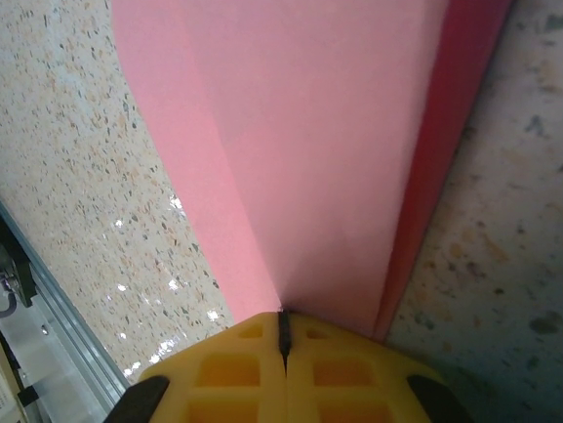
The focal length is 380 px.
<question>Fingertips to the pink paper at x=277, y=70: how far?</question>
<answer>Roughly 6.2 cm</answer>
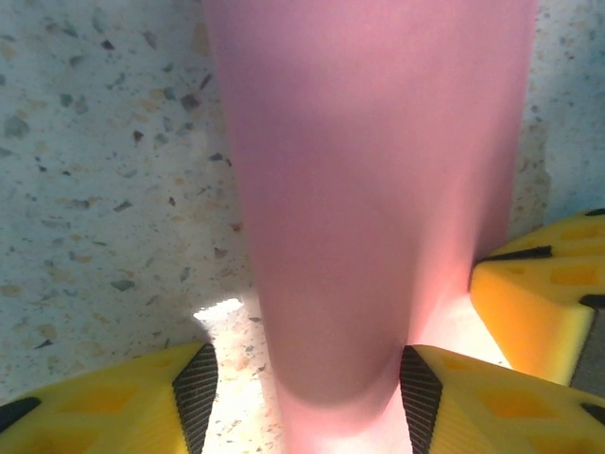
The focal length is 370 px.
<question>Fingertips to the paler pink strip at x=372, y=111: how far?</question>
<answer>Roughly 6.3 cm</answer>
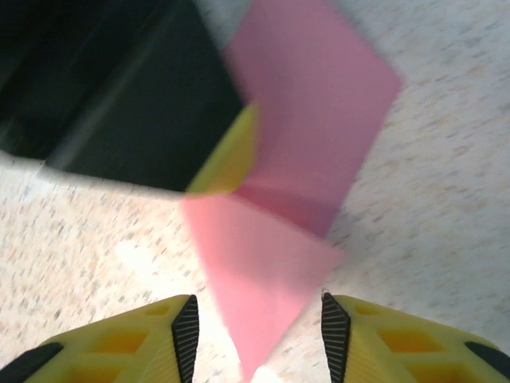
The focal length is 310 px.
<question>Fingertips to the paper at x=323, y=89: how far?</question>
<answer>Roughly 13.8 cm</answer>
